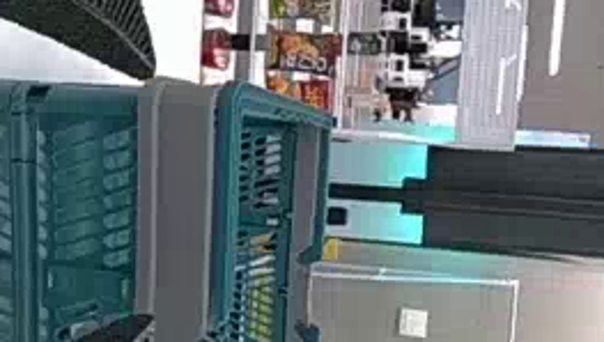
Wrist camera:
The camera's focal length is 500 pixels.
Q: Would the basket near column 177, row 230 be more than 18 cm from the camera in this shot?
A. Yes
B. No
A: A. Yes
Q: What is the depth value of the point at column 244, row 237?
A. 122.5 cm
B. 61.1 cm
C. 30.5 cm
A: B. 61.1 cm
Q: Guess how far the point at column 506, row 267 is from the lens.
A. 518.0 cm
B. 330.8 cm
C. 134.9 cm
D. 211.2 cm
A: D. 211.2 cm
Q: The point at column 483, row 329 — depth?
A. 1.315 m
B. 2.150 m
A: B. 2.150 m
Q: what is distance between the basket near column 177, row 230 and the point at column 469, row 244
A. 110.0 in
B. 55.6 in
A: B. 55.6 in
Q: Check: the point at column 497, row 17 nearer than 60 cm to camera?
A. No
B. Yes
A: A. No
